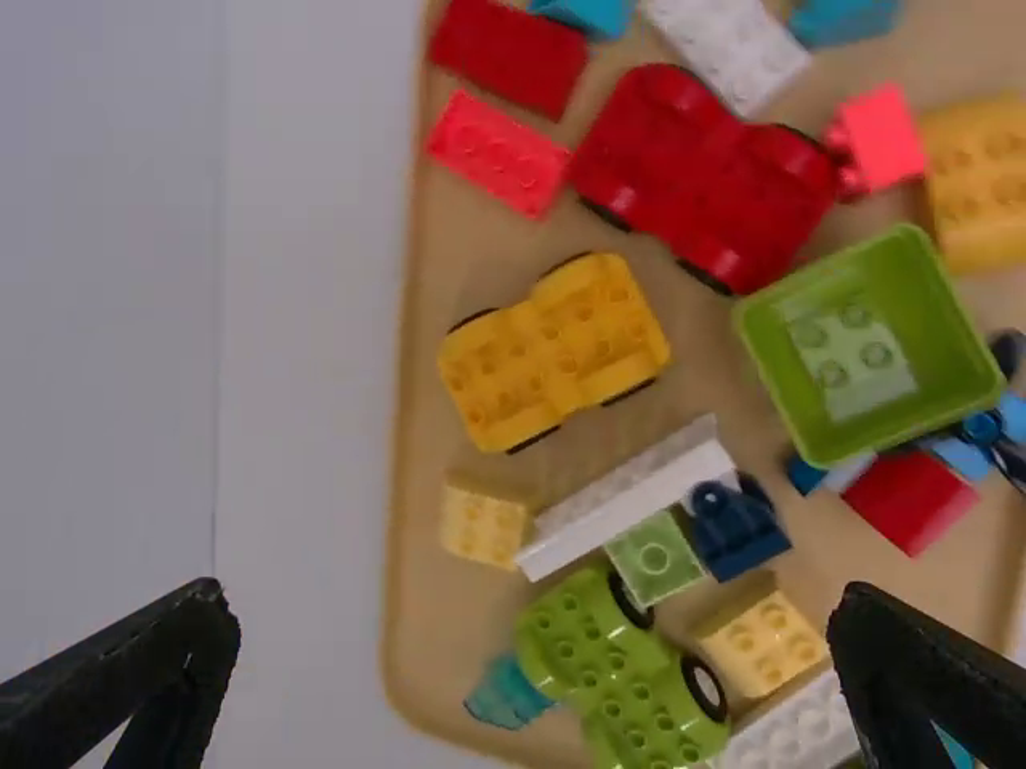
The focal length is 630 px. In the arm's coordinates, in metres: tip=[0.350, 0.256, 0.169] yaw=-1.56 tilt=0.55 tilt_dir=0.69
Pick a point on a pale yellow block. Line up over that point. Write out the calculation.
Pale yellow block: at (483, 521)
Where the gripper would land: (672, 468)
Offset right in the image ≈ -0.088 m
Offset up in the image ≈ -0.033 m
Image right, in the arm's axes = (cos(yaw), sin(yaw)) = (cos(-1.56), sin(-1.56)) = (0.011, -1.000)
Image up, in the arm's axes = (-sin(yaw), cos(yaw)) = (1.000, 0.011)
Move = offset right · image right + offset up · image up = -0.088 · (0.011, -1.000) + (-0.033) · (1.000, 0.011) = (-0.034, 0.088) m
Target = tip + move = (0.350, 0.256) + (-0.034, 0.088) = (0.316, 0.344) m
Length of the move = √((-0.034)² + 0.088²) = 0.094 m
Lined up before moving (within 0.02 m)? 0.094 ≥ 0.02, so no
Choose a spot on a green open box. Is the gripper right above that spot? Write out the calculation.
Green open box: at (866, 343)
Where the gripper would land: (672, 468)
Offset right in the image ≈ 0.067 m
Offset up in the image ≈ 0.046 m
Image right, in the arm's axes = (cos(yaw), sin(yaw)) = (cos(-1.56), sin(-1.56)) = (0.011, -1.000)
Image up, in the arm's axes = (-sin(yaw), cos(yaw)) = (1.000, 0.011)
Move = offset right · image right + offset up · image up = 0.067 · (0.011, -1.000) + 0.046 · (1.000, 0.011) = (0.047, -0.066) m
Target = tip + move = (0.350, 0.256) + (0.047, -0.066) = (0.397, 0.190) m
Length of the move = √(0.047² + (-0.066)²) = 0.081 m
Lined up (within 0.02 m)? 0.081 ≥ 0.02, so no
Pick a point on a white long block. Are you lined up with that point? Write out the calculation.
White long block: at (626, 495)
Where the gripper would land: (672, 468)
Offset right in the image ≈ -0.017 m
Offset up in the image ≈ -0.012 m
Image right, in the arm's axes = (cos(yaw), sin(yaw)) = (cos(-1.56), sin(-1.56)) = (0.011, -1.000)
Image up, in the arm's axes = (-sin(yaw), cos(yaw)) = (1.000, 0.011)
Move = offset right · image right + offset up · image up = -0.017 · (0.011, -1.000) + (-0.012) · (1.000, 0.011) = (-0.012, 0.017) m
Target = tip + move = (0.350, 0.256) + (-0.012, 0.017) = (0.338, 0.273) m
Length of the move = √((-0.012)² + 0.017²) = 0.021 m
Lined up (within 0.02 m)? 0.021 ≥ 0.02, so no
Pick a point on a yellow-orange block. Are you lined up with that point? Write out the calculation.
Yellow-orange block: at (978, 178)
Where the gripper would land: (672, 468)
Offset right in the image ≈ 0.102 m
Offset up in the image ≈ 0.103 m
Image right, in the arm's axes = (cos(yaw), sin(yaw)) = (cos(-1.56), sin(-1.56)) = (0.011, -1.000)
Image up, in the arm's axes = (-sin(yaw), cos(yaw)) = (1.000, 0.011)
Move = offset right · image right + offset up · image up = 0.102 · (0.011, -1.000) + 0.103 · (1.000, 0.011) = (0.104, -0.101) m
Target = tip + move = (0.350, 0.256) + (0.104, -0.101) = (0.454, 0.155) m
Length of the move = √(0.104² + (-0.101)²) = 0.145 m
Lined up (within 0.02 m)? 0.145 ≥ 0.02, so no
